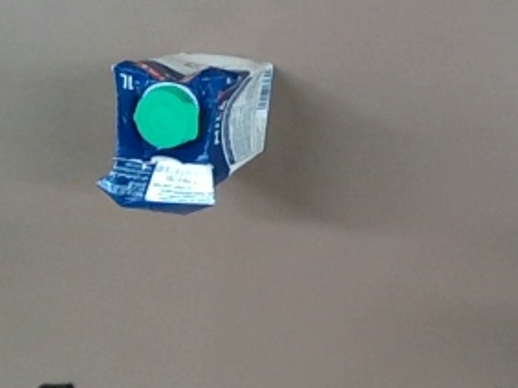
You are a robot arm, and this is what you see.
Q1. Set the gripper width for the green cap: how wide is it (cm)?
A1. 3.4 cm.

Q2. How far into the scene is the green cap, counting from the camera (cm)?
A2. 36.7 cm.

